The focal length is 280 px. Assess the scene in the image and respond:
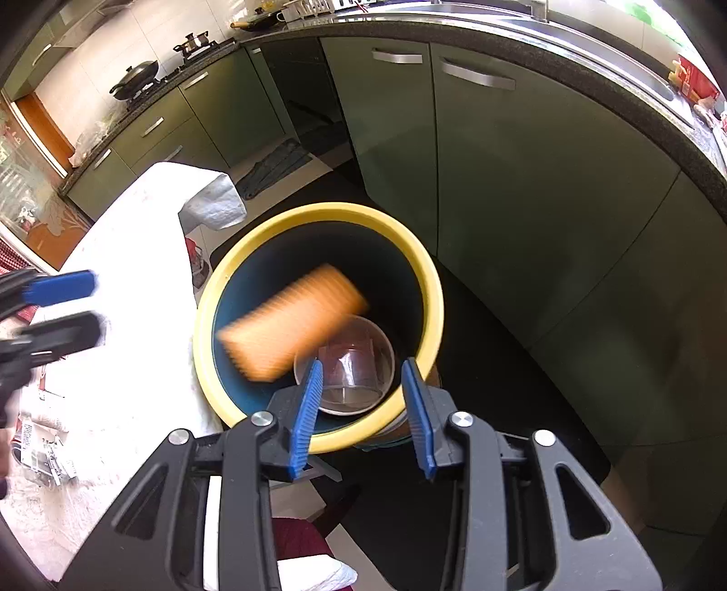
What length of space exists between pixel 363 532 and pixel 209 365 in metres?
0.741

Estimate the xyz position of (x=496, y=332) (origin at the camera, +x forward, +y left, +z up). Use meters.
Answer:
(0.754, -0.402, -0.099)

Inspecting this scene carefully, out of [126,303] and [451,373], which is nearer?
[126,303]

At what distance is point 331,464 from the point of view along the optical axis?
720 mm

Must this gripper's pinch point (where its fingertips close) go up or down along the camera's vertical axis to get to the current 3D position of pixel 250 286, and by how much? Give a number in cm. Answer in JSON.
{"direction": "up", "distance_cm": 5.0}

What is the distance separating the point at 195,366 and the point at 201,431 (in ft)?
0.200

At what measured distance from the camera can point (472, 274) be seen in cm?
72.8

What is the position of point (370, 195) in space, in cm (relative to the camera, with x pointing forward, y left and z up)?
(103.3, -3.8, 39.7)

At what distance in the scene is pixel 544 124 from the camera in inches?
10.01

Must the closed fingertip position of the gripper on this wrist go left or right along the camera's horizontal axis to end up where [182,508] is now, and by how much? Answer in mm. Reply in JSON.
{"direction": "left", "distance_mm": 43}

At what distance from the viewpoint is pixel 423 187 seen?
26.09 inches

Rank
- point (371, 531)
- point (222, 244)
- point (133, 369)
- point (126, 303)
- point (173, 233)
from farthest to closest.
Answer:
point (222, 244), point (371, 531), point (173, 233), point (126, 303), point (133, 369)

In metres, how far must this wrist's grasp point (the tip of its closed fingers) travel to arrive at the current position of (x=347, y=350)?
0.218

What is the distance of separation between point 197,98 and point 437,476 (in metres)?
1.649

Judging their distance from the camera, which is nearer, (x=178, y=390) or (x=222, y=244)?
(x=178, y=390)

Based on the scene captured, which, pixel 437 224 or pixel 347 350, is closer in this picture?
pixel 347 350

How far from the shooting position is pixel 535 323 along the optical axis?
22.52 inches

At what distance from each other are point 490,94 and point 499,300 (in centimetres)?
51.6

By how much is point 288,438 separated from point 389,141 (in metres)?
0.728

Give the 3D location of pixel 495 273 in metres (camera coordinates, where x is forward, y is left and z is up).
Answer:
(0.618, -0.325, 0.059)

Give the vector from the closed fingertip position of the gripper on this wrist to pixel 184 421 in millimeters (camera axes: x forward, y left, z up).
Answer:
(56, 149, -67)

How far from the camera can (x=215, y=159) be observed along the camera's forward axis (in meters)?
1.310

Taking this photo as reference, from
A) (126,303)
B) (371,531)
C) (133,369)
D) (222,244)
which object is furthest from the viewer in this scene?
(222,244)

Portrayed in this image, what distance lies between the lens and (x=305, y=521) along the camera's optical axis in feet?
1.127

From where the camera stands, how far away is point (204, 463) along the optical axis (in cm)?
6.1

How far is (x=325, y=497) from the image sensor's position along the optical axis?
68.0 centimetres

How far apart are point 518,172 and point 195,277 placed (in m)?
1.223
